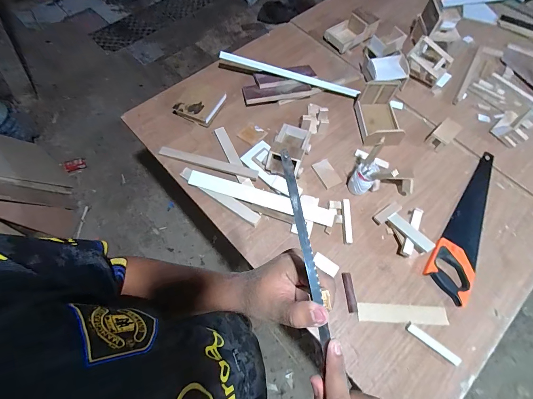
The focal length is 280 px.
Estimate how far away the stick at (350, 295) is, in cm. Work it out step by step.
Edge pixels: (346, 272), (354, 313)
True span: about 10.7 cm
Span in the image = sqrt((354 - 346)^2 + (313 - 272)^2) = 42 px
Depth = focal length * true span / span in the image = 280 * 10.7 / 42 = 71.3 cm
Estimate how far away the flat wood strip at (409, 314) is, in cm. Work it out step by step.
Edge pixels: (357, 311), (446, 316)
True span: about 22.6 cm
Span in the image = sqrt((446 - 357)^2 + (316 - 311)^2) = 89 px
Depth = focal length * true span / span in the image = 280 * 22.6 / 89 = 71.1 cm
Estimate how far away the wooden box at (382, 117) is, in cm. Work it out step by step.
Edge pixels: (385, 81), (385, 145)
True span: about 20.9 cm
Span in the image = 145 - 81 = 64 px
Depth = focal length * true span / span in the image = 280 * 20.9 / 64 = 91.4 cm
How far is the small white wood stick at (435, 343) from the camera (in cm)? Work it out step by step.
Edge pixels: (406, 325), (460, 364)
True span: about 15.9 cm
Span in the image = sqrt((460 - 406)^2 + (364 - 325)^2) = 67 px
Depth = focal length * true span / span in the image = 280 * 15.9 / 67 = 66.4 cm
